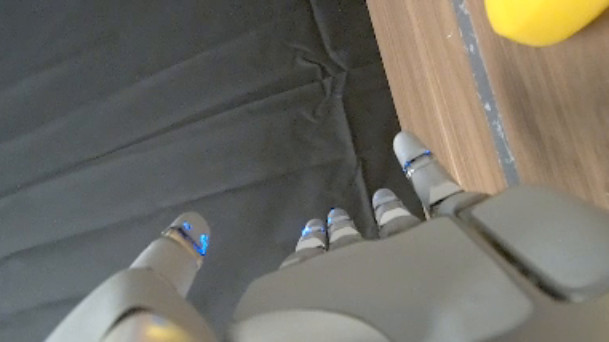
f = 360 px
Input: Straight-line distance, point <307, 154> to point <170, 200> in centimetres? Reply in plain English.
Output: About 20.9 cm.
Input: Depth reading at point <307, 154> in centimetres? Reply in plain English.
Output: Roughly 49.3 cm from the viewpoint.
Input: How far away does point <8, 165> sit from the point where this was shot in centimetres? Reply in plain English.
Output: Approximately 54.8 cm.
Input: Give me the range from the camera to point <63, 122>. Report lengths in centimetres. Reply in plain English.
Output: That's 54.2 cm.
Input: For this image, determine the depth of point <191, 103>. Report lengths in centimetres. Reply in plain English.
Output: The depth is 51.8 cm.
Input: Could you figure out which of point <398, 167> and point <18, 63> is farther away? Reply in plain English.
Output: Point <18, 63>, it's more distant.
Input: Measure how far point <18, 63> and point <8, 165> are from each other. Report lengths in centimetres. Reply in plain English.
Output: About 15.7 cm, straight-line.
